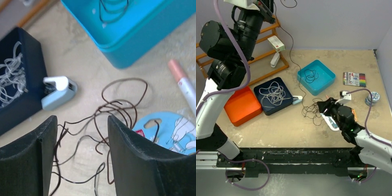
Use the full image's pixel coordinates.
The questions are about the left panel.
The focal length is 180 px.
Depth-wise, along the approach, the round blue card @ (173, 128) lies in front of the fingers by 0.8in.
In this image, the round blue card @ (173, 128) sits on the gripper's right.
